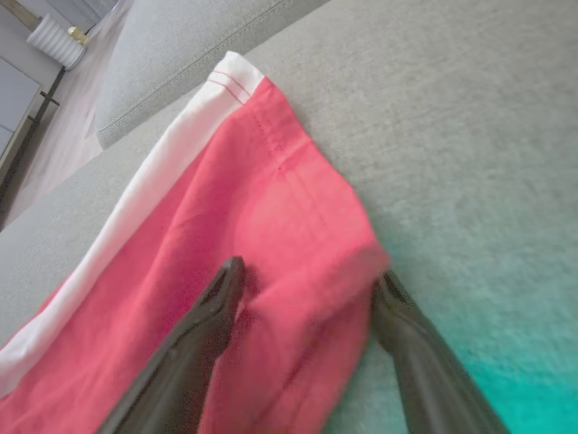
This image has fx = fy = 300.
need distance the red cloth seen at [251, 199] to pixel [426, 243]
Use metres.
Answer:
I get 0.071 metres.
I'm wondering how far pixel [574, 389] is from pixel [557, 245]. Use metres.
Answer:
I get 0.034 metres.
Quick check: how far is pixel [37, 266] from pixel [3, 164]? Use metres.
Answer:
Best guess: 2.407 metres.
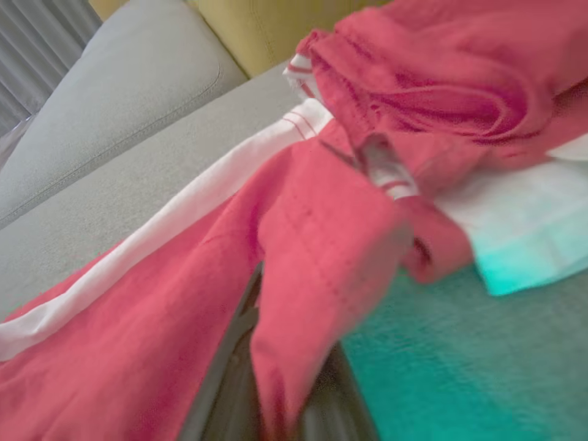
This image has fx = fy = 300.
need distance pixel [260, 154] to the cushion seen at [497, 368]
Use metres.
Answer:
I get 0.125 metres.
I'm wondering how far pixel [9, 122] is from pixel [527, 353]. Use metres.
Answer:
I get 4.383 metres.
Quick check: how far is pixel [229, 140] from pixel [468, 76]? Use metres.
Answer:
Best guess: 0.156 metres.
